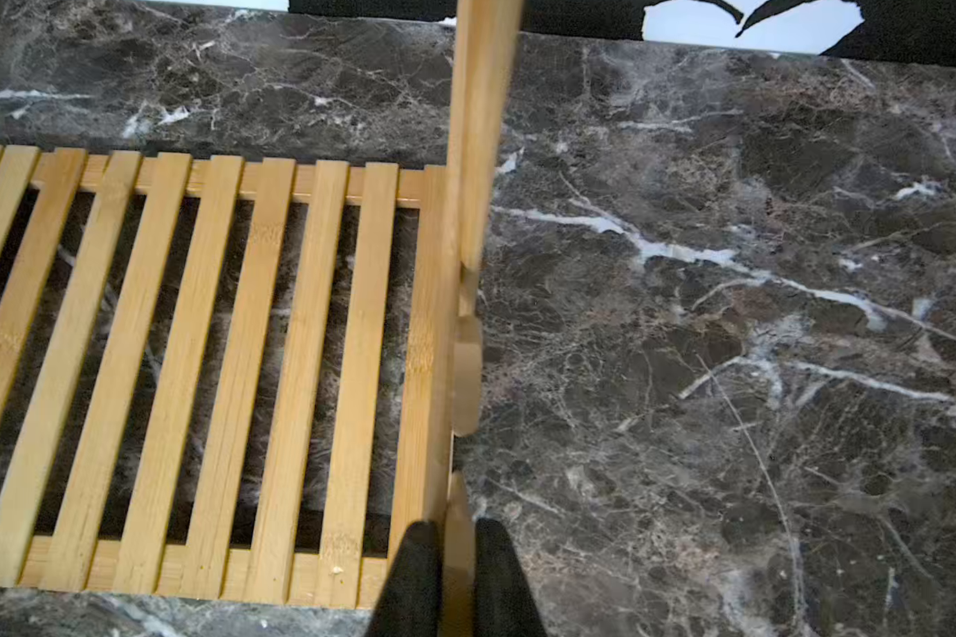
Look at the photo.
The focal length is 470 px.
Compared with the jaws, the shelf rack located at (242,350) is off to the left.
The shelf rack located at (242,350) is at a depth of 24 cm.
